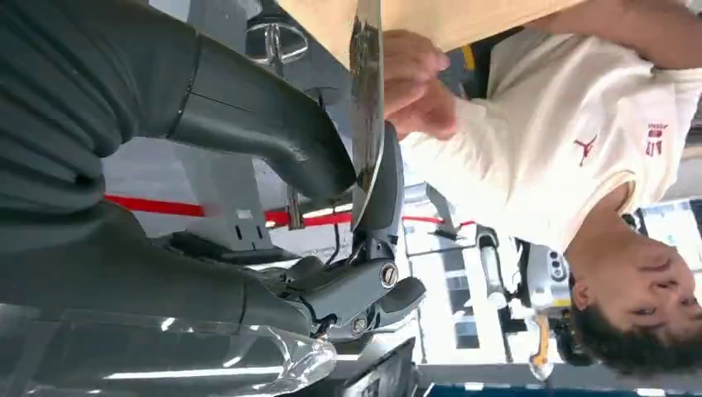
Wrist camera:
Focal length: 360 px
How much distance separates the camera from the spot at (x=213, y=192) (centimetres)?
114.5 cm
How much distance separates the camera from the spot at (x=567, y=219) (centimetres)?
68.3 cm
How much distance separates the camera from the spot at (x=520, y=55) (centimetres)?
68.9 cm
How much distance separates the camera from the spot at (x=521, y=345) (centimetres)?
545.8 cm
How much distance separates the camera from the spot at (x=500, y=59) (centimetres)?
71.8 cm
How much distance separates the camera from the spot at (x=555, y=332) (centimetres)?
166.6 cm
